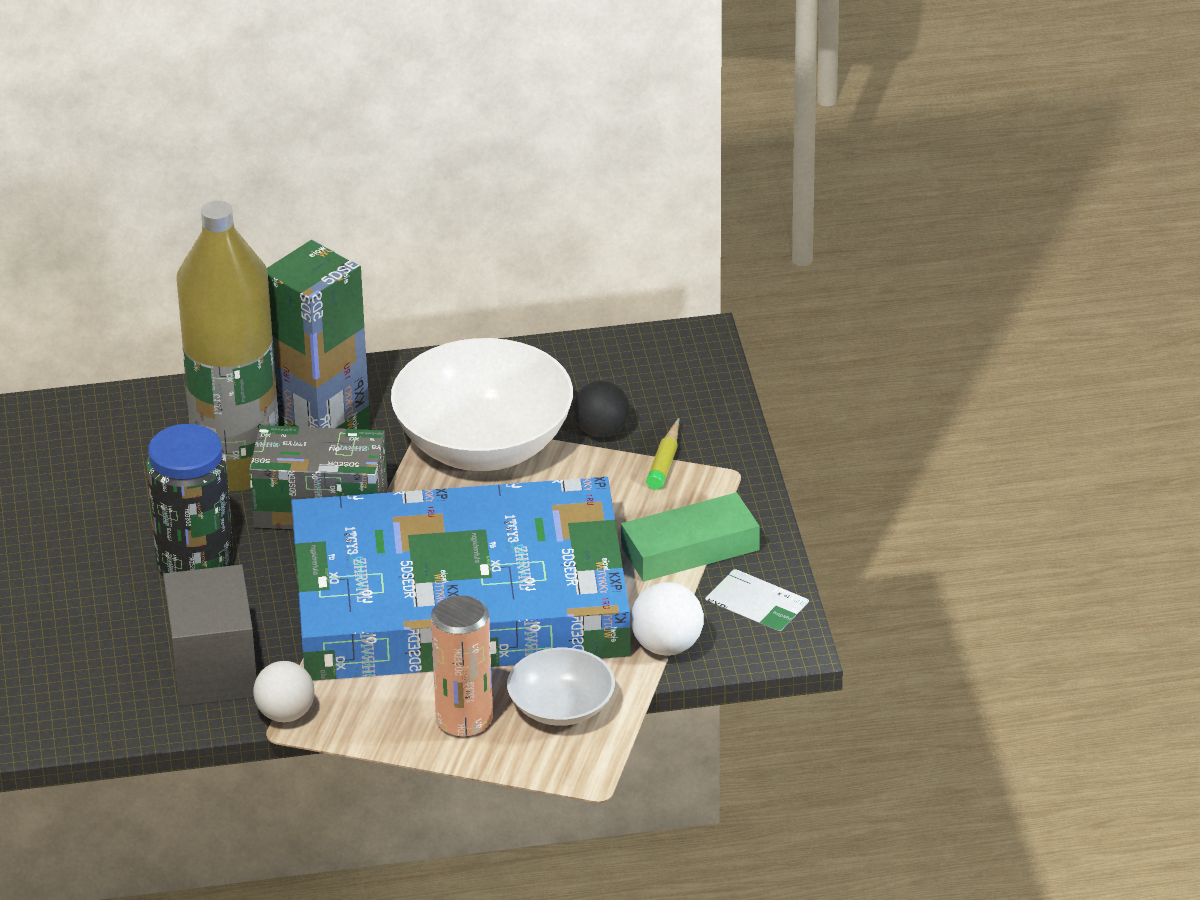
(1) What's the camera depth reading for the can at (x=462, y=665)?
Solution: ~4.24 m.
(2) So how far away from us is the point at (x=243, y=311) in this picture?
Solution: ~4.46 m.
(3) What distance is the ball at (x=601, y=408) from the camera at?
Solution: ~4.61 m.
